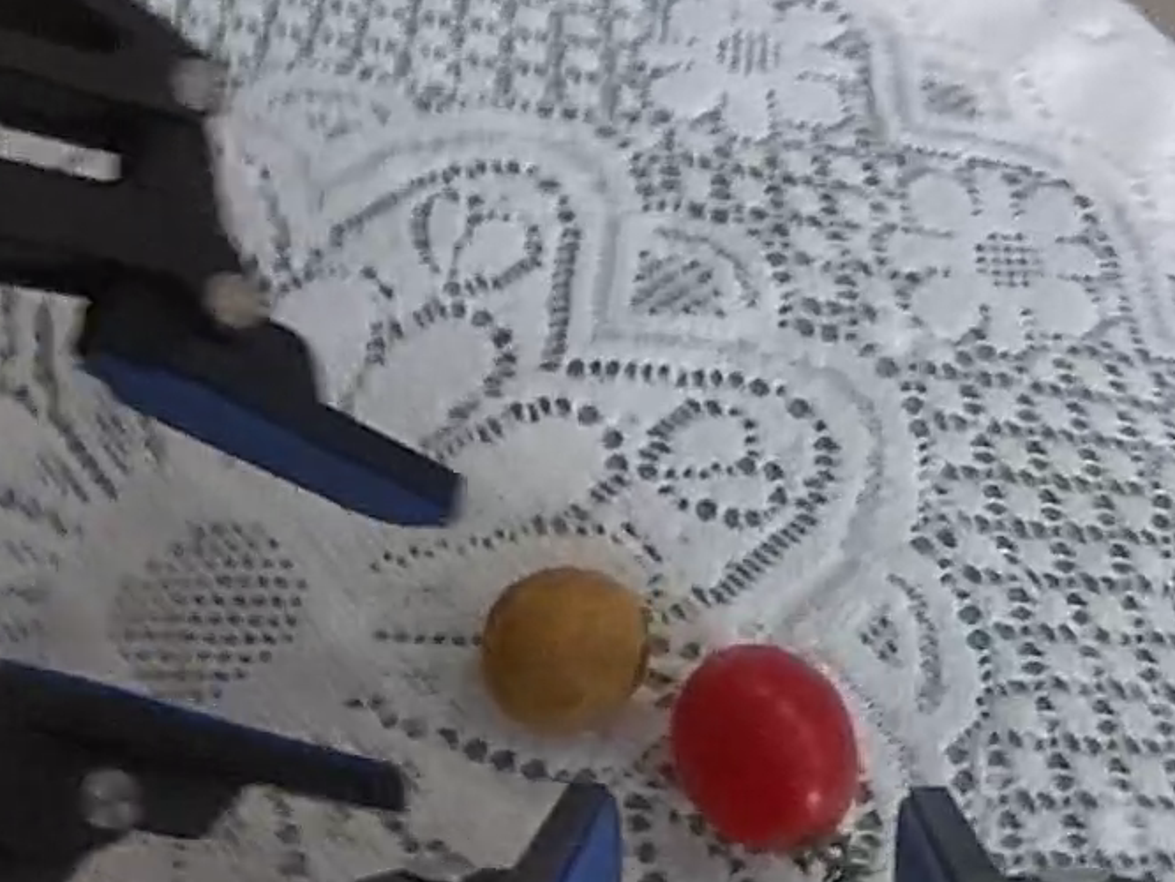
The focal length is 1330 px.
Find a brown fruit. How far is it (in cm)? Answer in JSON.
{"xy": [567, 646], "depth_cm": 19.5}
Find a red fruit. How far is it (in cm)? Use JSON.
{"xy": [763, 741], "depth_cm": 19.4}
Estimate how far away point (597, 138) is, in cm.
27.6
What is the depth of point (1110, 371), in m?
0.275
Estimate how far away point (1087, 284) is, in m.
0.285
